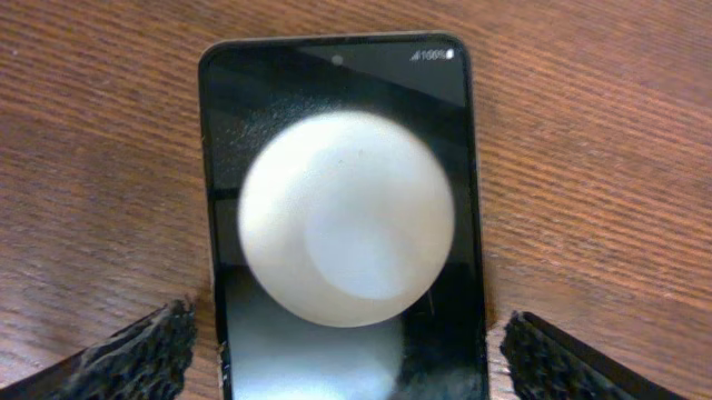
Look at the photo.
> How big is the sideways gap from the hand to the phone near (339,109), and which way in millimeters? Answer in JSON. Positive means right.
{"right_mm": -4}
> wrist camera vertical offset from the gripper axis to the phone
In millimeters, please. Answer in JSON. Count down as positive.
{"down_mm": -52}
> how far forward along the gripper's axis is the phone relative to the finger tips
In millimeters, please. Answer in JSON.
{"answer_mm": 27}
